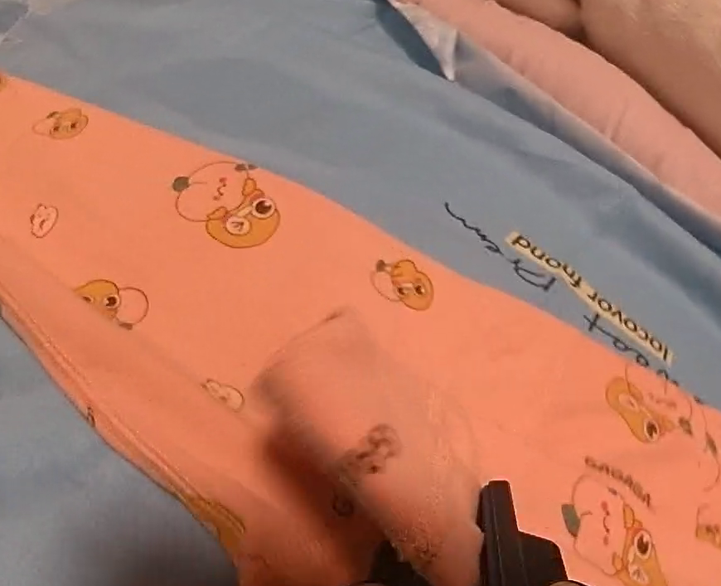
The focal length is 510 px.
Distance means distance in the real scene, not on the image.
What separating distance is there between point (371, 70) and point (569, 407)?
0.920ft

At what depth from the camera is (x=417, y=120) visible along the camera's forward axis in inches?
12.53

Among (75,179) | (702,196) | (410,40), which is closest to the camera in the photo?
(75,179)

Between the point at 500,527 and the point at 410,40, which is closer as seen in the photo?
the point at 500,527

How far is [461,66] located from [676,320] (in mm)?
256

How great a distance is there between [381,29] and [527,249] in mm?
270

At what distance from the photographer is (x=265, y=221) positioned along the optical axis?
0.615 feet

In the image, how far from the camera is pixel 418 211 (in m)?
0.25

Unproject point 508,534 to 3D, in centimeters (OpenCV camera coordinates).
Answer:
(2.7, 4.6, 8.8)

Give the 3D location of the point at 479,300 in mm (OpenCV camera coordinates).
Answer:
(46, 3, 195)

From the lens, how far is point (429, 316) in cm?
18.2

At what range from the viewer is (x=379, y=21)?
421 mm

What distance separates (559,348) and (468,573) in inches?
5.06

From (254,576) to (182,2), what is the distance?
41.1cm

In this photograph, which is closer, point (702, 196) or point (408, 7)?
point (702, 196)

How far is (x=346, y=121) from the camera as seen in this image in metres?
0.29

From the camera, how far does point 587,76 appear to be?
1.301ft

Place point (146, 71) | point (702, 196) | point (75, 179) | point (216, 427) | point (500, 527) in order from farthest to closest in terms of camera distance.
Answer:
point (702, 196) → point (146, 71) → point (75, 179) → point (216, 427) → point (500, 527)

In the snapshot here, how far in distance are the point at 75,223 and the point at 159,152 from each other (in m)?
0.05

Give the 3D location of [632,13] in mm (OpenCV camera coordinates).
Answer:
(231, -272, 380)

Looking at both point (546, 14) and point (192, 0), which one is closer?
point (192, 0)

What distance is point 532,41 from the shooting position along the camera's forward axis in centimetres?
42.1

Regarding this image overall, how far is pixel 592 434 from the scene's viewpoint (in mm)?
167
